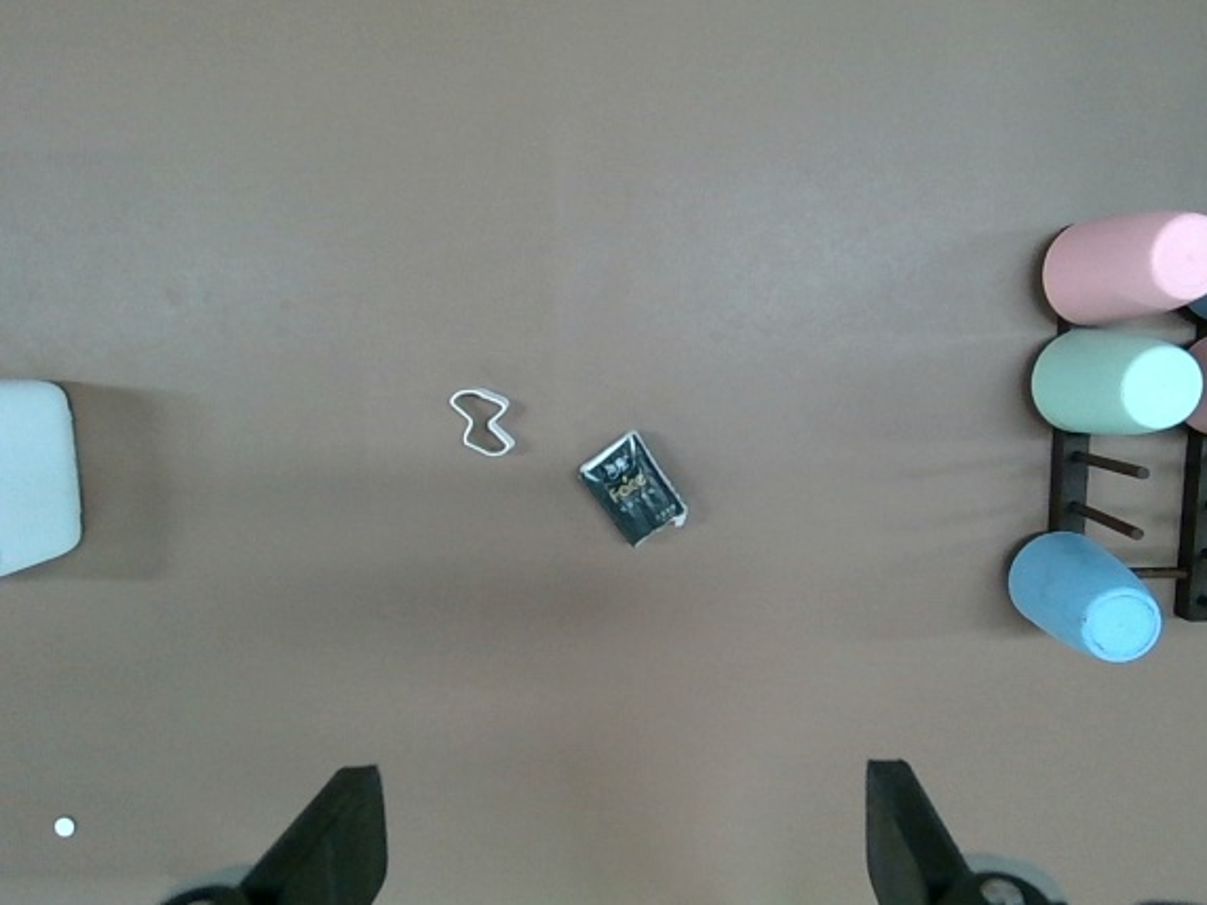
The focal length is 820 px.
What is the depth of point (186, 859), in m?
0.70
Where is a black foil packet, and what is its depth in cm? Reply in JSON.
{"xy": [636, 488], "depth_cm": 63.4}
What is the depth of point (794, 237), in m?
0.62
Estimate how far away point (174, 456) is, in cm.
65.3
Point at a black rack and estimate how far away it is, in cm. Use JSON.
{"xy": [1201, 528], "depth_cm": 64.4}
